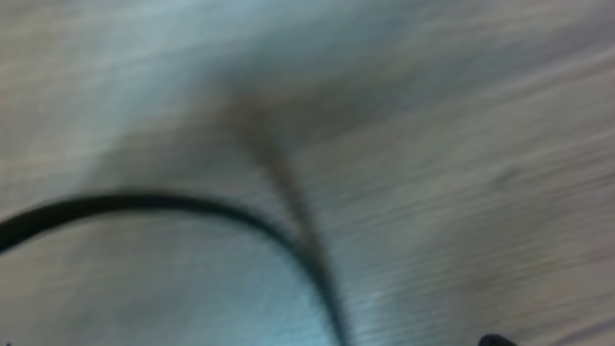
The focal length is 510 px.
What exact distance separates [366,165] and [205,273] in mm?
61

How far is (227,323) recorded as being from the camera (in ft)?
0.538

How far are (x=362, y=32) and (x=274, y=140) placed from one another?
0.040 metres

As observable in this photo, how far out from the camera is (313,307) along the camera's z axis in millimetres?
165

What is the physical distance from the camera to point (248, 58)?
0.482 feet

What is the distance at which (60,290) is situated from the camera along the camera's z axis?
6.21 inches

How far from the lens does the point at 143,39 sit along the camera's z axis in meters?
0.143

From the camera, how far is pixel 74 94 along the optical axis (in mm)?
145

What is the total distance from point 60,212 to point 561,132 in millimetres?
153

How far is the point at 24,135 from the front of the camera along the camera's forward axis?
14.6cm

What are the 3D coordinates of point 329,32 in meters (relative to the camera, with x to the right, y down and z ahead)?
(0.006, -0.040, 0.147)

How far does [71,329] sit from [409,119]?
0.128 m

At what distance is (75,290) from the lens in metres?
0.158

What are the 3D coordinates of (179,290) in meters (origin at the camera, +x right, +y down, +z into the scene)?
(-0.042, 0.038, 0.160)

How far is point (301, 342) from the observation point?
0.548ft

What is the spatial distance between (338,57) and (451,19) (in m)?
0.033

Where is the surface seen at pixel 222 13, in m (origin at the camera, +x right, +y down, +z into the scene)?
(-0.024, -0.046, 0.144)
